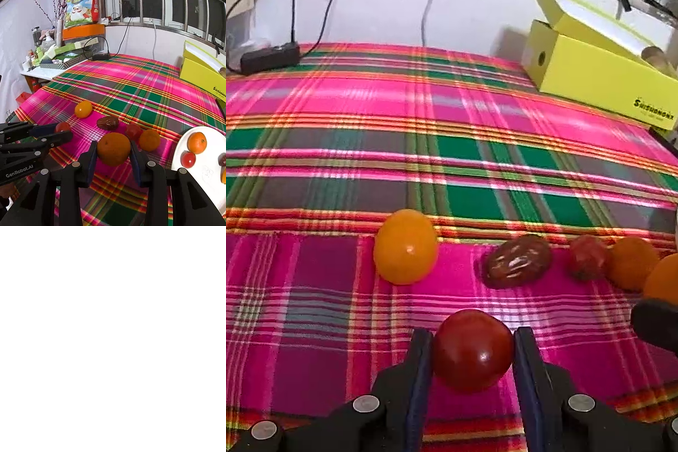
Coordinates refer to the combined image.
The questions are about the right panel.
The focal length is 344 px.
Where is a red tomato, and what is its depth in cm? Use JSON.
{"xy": [473, 350], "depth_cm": 10.7}
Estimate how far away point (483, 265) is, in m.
0.18
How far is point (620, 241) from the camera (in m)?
0.21
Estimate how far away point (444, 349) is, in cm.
10.9
